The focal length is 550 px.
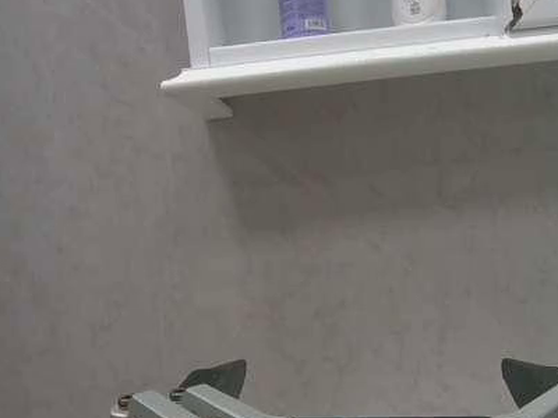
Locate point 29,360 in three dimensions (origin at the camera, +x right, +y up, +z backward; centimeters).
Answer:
(-27.8, -17.1, -64.2)

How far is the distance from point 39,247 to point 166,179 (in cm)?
16.2

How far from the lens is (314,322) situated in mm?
594

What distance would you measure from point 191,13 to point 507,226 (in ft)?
1.23

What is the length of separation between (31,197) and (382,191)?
385mm

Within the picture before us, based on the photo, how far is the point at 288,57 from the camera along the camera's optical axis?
488 mm

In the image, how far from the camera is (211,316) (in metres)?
0.61

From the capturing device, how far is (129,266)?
625 millimetres

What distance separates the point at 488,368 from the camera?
0.57m

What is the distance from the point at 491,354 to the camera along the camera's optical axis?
1.855ft

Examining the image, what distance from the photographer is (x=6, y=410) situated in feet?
2.12

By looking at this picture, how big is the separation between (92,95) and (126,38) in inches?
2.81

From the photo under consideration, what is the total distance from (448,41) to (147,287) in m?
0.40

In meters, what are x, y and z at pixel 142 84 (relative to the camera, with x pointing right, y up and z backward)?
(-0.144, 0.133, -0.621)

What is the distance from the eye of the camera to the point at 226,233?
1.995ft

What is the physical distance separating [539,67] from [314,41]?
25.2 centimetres

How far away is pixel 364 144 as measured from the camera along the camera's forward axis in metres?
0.58

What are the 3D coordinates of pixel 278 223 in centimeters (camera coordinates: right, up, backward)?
(0.0, -1.6, -59.9)
